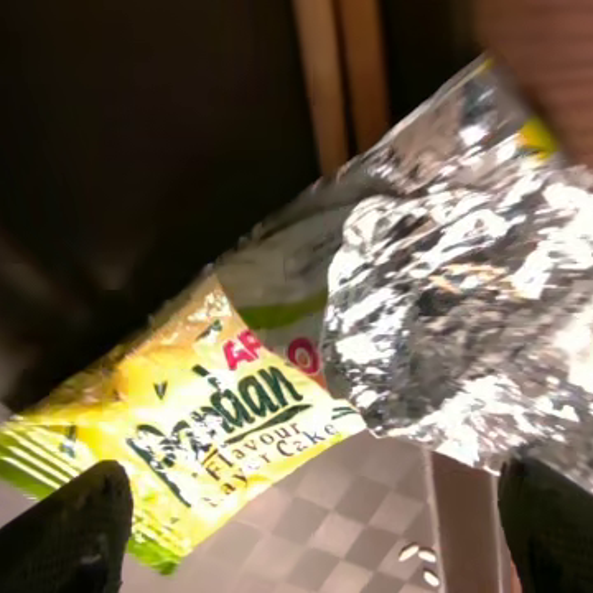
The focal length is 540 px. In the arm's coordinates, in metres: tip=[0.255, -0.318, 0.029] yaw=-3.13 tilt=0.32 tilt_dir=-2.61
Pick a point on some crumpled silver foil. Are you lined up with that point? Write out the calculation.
Crumpled silver foil: pixel (494, 313)
Going straight down, the gripper lands at: (290, 440)
Gap right in the picture ≈ 0.039 m
Gap up in the picture ≈ 0.027 m
Picture right, in the arm's axes = (cos(yaw), sin(yaw)) = (cos(-3.13), sin(-3.13)) = (-1.000, -0.012)
Picture up, in the arm's axes = (-sin(yaw), cos(yaw)) = (0.012, -1.000)
Move = gap right × picture right + gap up × picture up = 0.039 × (-1.000, -0.012) + 0.027 × (0.012, -1.000) = (-0.039, -0.027) m
New position = tip + move = (0.255, -0.318) + (-0.039, -0.027) = (0.216, -0.345) m
Length of the move = √((-0.039)² + (-0.027)²) = 0.047 m
Lined up (within 0.02 m)? 0.047 ≥ 0.02, so no
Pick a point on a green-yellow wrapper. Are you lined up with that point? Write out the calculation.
Green-yellow wrapper: pixel (182, 419)
Going straight down, the gripper lands at: (290, 440)
Gap right in the picture ≈ -0.021 m
Gap up in the picture ≈ 0.005 m
Picture right, in the arm's axes = (cos(yaw), sin(yaw)) = (cos(-3.13), sin(-3.13)) = (-1.000, -0.012)
Picture up, in the arm's axes = (-sin(yaw), cos(yaw)) = (0.012, -1.000)
Move = gap right × picture right + gap up × picture up = -0.021 × (-1.000, -0.012) + 0.005 × (0.012, -1.000) = (0.021, -0.005) m
New position = tip + move = (0.255, -0.318) + (0.021, -0.005) = (0.276, -0.323) m
Length of the move = √(0.021² + (-0.005)²) = 0.022 m
Lined up (within 0.02 m)? 0.022 ≥ 0.02, so no
